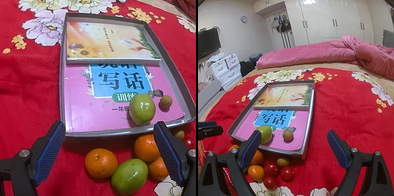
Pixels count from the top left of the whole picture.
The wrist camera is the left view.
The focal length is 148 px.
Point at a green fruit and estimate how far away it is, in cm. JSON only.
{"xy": [142, 109], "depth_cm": 20.3}
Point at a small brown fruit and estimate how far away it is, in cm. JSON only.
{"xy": [166, 101], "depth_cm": 24.5}
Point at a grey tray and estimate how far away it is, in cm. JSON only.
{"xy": [174, 73], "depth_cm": 29.5}
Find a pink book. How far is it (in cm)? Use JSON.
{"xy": [87, 104], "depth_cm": 22.6}
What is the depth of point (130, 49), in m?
0.32
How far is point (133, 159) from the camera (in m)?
0.18
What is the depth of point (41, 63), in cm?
24.6
